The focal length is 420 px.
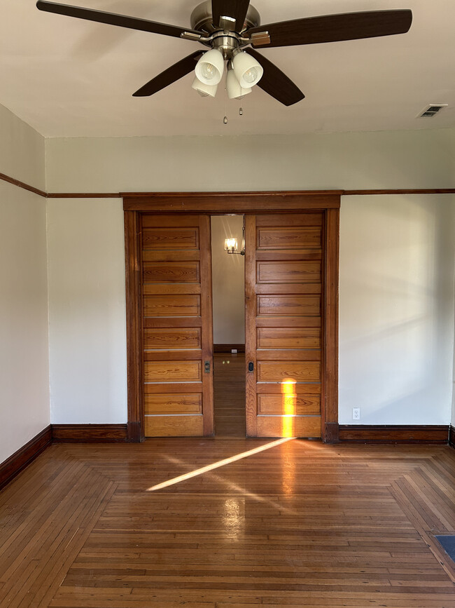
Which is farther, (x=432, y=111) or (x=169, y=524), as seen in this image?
(x=432, y=111)

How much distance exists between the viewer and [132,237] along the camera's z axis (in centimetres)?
416

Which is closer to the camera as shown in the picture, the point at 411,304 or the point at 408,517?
the point at 408,517

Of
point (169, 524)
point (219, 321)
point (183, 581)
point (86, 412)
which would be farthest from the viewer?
point (219, 321)

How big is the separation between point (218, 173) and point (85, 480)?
9.91 ft

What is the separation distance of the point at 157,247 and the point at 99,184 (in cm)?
84

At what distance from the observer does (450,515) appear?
2.91 metres

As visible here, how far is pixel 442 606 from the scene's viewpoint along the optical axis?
211 cm

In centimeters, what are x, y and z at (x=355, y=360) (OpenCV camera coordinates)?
(128, 56, 415)

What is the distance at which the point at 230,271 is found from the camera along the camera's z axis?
947cm

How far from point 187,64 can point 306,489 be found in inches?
119

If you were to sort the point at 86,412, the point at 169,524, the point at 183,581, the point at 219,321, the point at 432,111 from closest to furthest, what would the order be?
the point at 183,581 → the point at 169,524 → the point at 432,111 → the point at 86,412 → the point at 219,321

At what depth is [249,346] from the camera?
4.27m

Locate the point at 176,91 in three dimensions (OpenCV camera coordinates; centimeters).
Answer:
(-39, -160, 314)

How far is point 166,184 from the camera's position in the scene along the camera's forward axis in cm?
414

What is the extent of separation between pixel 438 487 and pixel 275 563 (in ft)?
5.34

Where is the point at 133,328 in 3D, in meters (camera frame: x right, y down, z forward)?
(-0.95, 0.25, 4.19)

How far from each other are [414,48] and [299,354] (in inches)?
107

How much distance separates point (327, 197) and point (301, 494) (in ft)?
8.76

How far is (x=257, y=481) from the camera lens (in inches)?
133

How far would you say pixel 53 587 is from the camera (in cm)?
225

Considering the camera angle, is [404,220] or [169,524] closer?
[169,524]

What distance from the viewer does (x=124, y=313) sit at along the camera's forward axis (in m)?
4.20
